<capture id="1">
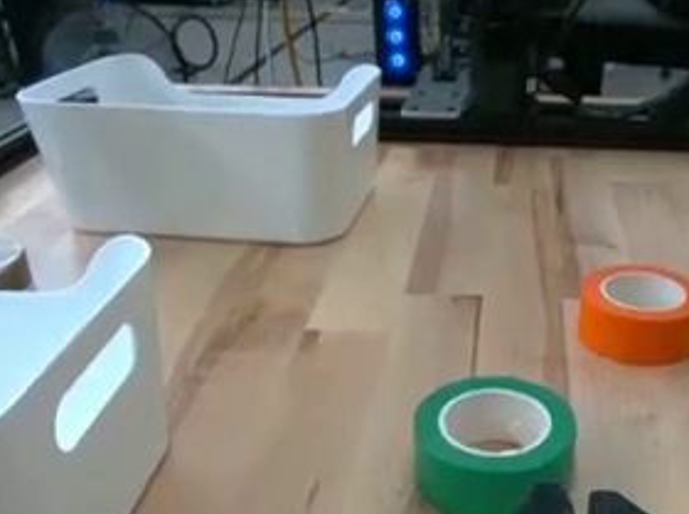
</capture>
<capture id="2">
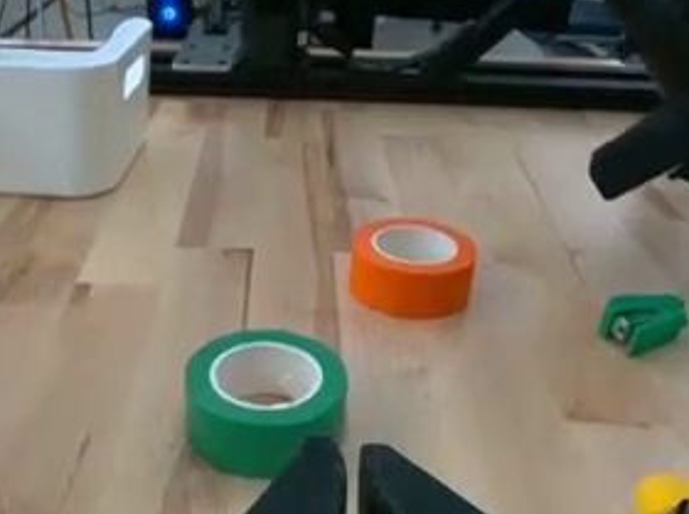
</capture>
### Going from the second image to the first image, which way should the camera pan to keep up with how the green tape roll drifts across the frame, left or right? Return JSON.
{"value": "right"}

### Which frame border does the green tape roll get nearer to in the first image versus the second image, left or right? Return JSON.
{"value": "right"}

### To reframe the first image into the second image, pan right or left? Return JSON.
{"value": "right"}

